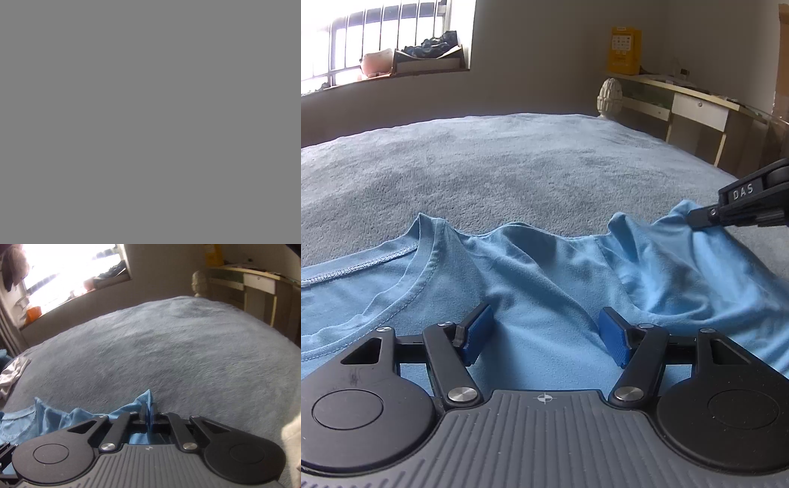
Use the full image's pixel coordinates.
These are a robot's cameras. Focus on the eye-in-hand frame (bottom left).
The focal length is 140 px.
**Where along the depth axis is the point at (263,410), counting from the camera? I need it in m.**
0.129

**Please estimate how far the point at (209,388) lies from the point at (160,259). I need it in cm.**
128.0

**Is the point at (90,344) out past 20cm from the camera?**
Yes.

